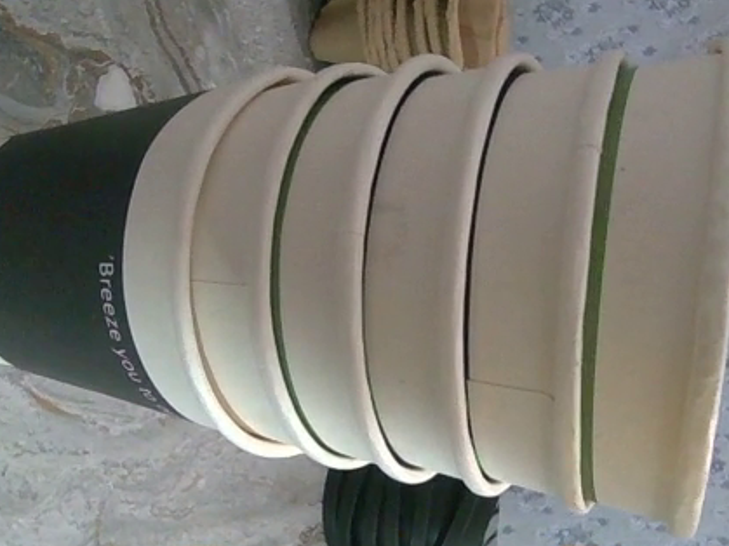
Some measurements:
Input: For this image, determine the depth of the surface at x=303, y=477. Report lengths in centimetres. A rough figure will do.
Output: 38
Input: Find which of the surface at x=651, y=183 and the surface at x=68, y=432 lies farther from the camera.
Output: surface at x=68, y=432
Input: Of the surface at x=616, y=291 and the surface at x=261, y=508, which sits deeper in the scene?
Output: surface at x=261, y=508
